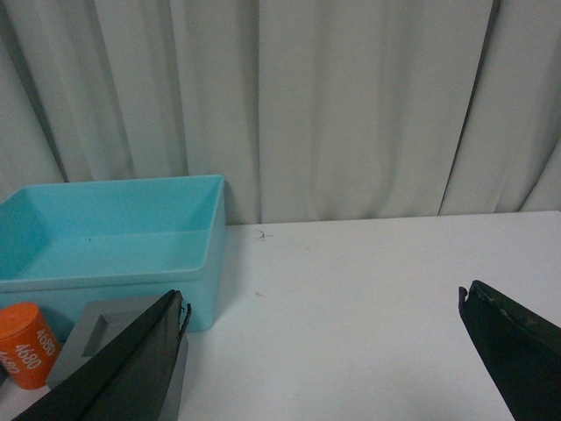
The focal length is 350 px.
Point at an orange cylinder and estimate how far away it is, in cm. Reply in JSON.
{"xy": [26, 343], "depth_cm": 33.1}
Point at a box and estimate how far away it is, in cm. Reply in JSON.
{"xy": [115, 231], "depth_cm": 59.1}
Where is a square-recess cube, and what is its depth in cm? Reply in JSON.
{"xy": [106, 329], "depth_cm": 33.8}
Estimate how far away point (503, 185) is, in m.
0.590
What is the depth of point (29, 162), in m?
0.537
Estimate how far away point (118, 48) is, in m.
0.446
